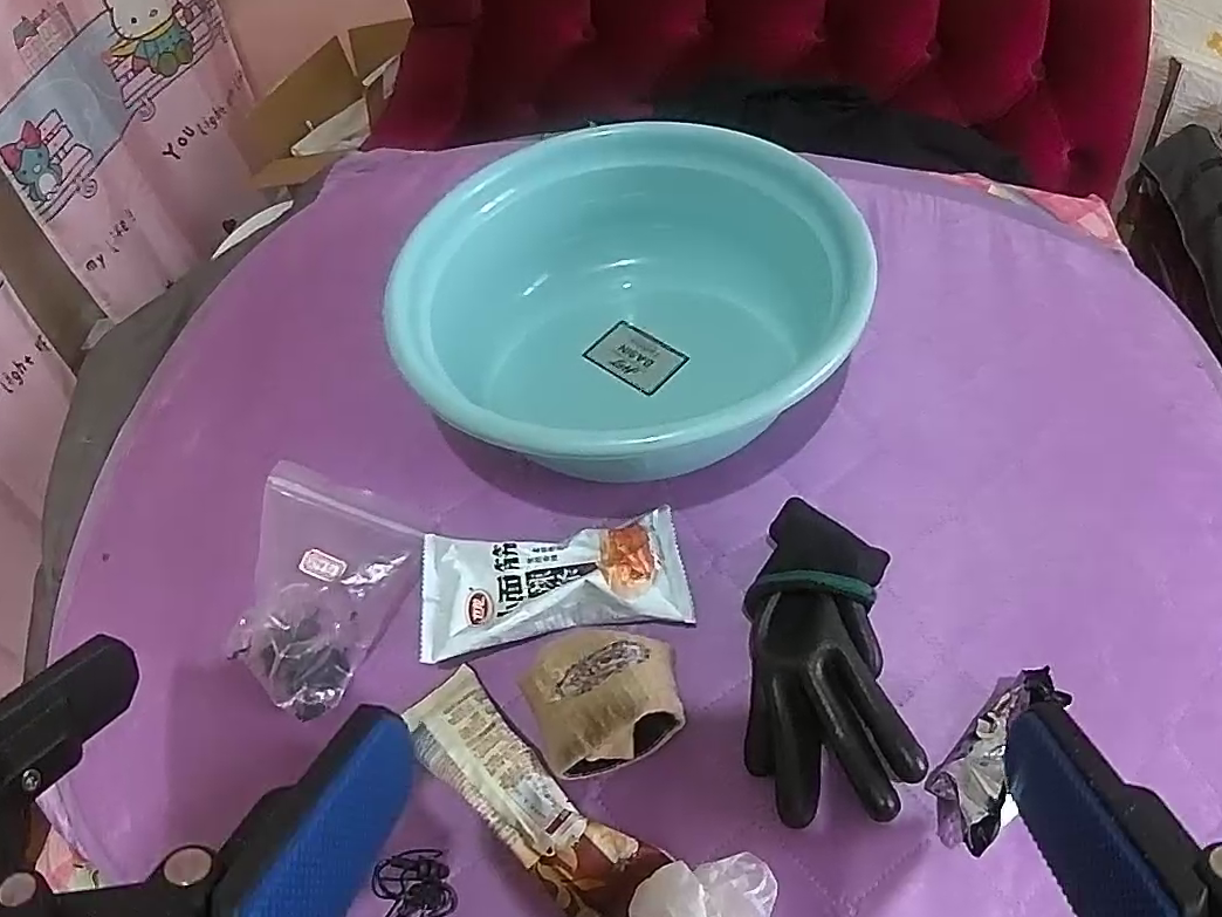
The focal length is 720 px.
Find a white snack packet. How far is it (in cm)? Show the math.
Pixel: (484, 590)
Edges: (421, 600), (680, 561)
Apparent span = sqrt((680 - 421)^2 + (600 - 561)^2) = 262 px
Real span: about 13.5 cm
Depth = focal length * real span / apparent span = 720 * 13.5 / 262 = 37.1 cm
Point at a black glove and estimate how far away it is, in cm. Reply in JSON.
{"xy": [816, 654], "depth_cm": 31.2}
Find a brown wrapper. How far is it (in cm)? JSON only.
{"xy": [471, 750], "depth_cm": 30.6}
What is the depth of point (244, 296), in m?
0.486
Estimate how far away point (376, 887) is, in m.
0.289
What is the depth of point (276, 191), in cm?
131.5
